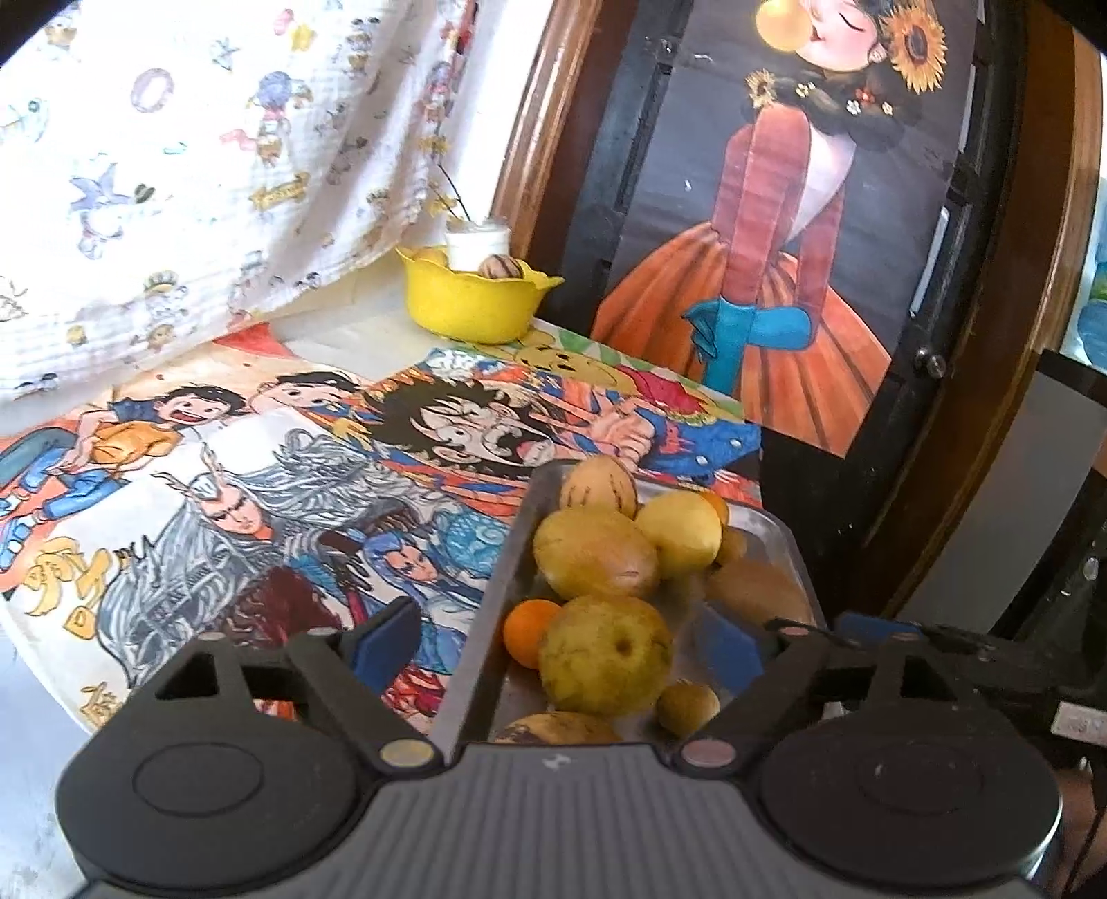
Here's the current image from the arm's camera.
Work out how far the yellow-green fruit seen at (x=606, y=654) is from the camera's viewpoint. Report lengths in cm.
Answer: 16.7 centimeters
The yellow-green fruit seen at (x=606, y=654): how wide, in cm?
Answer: 4.8 centimeters
